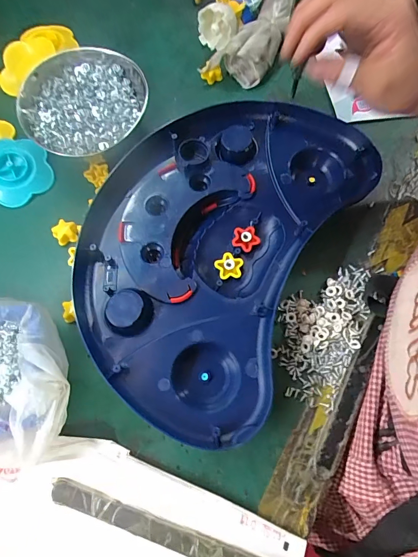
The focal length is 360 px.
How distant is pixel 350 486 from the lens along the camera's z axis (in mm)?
309

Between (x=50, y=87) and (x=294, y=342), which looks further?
(x=50, y=87)

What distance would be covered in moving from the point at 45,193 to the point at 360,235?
0.34 metres

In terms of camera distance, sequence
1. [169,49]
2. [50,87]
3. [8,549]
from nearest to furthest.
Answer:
1. [8,549]
2. [50,87]
3. [169,49]

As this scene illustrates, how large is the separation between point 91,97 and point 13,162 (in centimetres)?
10.7

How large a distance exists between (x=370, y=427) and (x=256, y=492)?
0.367 feet

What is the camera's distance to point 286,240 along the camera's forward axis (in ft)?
1.12

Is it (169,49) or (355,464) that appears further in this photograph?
(169,49)

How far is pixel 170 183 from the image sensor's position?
0.36m

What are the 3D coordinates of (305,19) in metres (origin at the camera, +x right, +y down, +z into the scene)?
(0.068, -0.183, 0.251)

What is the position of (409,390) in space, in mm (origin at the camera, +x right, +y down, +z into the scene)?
(134, 75, 239)

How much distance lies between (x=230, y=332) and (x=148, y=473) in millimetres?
135

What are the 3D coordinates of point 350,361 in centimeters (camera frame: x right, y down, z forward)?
(13.2, 7.8, 33.4)

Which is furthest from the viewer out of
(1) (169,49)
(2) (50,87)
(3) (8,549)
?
(1) (169,49)

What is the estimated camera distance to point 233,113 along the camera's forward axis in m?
0.38

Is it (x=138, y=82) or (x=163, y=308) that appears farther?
(x=138, y=82)

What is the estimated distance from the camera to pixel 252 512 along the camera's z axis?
288mm

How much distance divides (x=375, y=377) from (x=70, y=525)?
0.28 m

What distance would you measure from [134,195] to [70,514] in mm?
285

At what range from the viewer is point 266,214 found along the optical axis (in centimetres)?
35.3

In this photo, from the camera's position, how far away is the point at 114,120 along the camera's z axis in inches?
14.76

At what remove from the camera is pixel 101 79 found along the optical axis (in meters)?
0.38

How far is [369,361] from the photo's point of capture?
334mm
